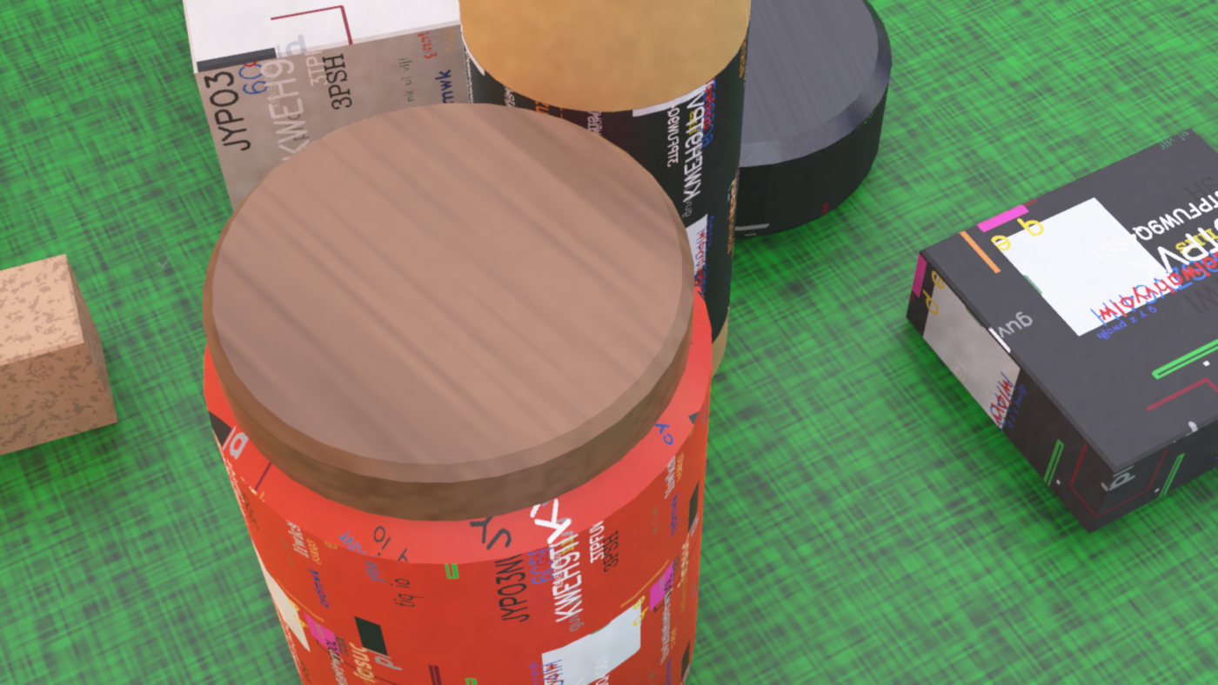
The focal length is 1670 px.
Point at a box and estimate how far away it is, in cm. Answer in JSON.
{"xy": [1092, 326], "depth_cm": 38.8}
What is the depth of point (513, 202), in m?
0.280
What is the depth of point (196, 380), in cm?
41.6
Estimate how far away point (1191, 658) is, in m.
0.366
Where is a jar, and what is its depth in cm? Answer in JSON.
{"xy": [465, 402], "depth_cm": 25.5}
